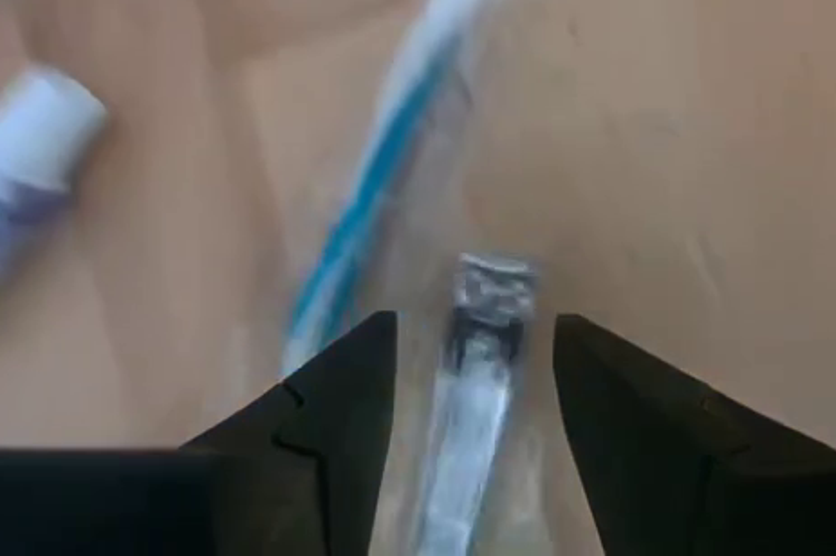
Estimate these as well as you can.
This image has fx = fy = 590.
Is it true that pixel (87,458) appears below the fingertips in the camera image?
Yes.
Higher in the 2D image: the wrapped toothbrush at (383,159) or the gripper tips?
The wrapped toothbrush at (383,159).
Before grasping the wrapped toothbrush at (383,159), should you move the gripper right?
No.
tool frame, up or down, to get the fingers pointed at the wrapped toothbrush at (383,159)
Up.
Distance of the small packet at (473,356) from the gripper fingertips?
~1.6 centimeters.
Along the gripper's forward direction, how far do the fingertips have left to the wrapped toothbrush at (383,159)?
~2.4 centimeters.
